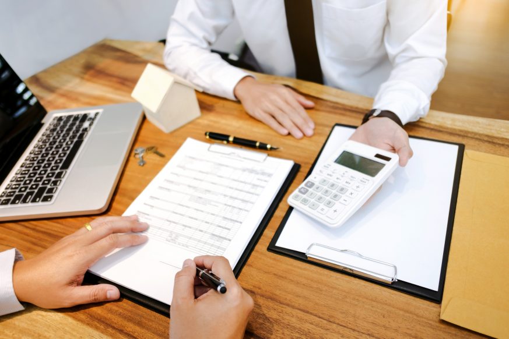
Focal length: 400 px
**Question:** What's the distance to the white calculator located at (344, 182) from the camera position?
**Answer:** The depth is 51.5 cm.

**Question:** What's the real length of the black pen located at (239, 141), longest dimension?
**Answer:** Around 11.7 cm, longest side.

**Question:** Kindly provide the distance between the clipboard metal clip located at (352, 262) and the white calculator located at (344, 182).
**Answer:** Close to 10.7 cm.

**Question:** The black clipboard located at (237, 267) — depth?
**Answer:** Estimated at 48.0 cm.

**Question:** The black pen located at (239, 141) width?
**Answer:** I'd put it at 1.2 cm.

